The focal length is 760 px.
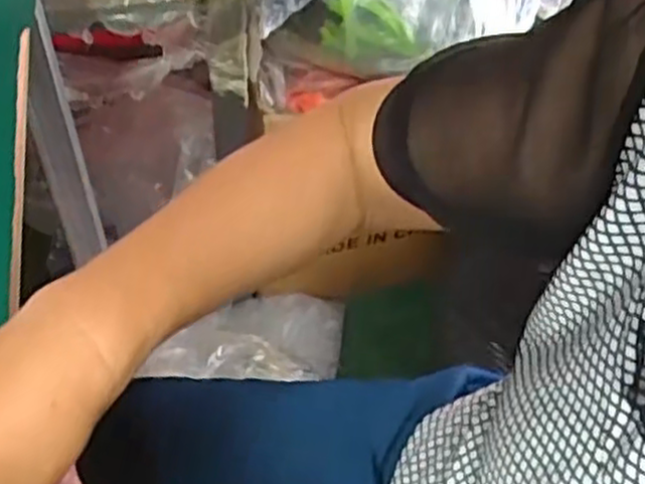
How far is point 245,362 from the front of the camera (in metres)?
0.93

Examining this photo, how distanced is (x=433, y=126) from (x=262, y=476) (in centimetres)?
30.7

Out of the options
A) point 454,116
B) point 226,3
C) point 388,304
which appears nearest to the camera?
point 454,116

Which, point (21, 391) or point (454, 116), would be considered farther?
point (454, 116)

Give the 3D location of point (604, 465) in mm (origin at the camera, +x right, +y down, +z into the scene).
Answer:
(103, 82, 282)

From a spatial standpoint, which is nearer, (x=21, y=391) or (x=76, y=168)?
(x=21, y=391)

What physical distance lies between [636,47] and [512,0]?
0.77 meters

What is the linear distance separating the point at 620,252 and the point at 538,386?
0.259ft

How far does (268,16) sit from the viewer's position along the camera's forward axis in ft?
2.56

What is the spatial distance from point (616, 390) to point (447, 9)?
0.69 metres

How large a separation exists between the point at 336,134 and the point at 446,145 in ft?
0.22

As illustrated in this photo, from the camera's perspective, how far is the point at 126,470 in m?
0.58

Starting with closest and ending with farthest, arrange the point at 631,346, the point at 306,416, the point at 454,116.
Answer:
the point at 631,346 → the point at 454,116 → the point at 306,416

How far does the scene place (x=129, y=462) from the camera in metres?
0.57

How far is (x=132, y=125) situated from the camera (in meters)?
1.08

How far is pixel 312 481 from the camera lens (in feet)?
1.73

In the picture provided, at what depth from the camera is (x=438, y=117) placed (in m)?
0.35

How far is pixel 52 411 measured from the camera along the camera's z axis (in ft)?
0.92

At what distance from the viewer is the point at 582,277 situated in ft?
1.02

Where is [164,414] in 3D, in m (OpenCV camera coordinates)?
(-0.123, 0.133, 0.590)

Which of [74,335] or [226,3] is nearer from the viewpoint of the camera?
[74,335]

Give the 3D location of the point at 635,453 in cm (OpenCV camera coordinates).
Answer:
(10.7, 7.2, 26.6)

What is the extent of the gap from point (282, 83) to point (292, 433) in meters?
0.53
